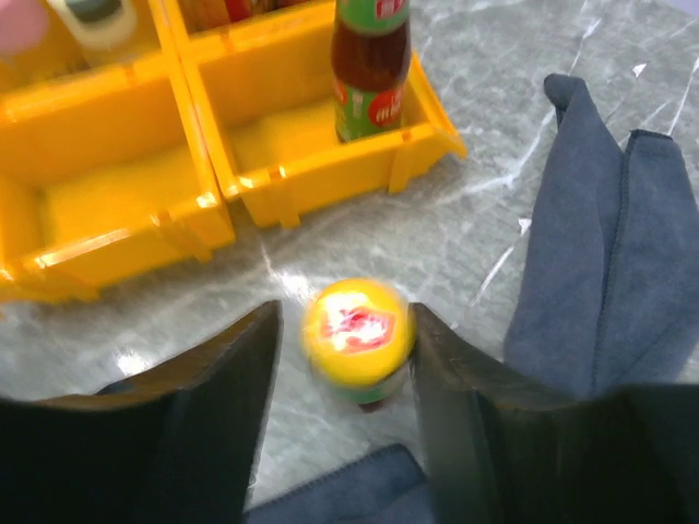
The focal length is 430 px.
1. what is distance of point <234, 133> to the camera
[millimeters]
365 mm
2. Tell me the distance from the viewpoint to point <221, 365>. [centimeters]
9.0 cm
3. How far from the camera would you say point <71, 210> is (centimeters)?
34.5 cm
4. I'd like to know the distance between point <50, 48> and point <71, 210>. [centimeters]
12.0 cm
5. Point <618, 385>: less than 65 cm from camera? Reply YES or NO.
YES
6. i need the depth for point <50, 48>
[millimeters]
313 mm
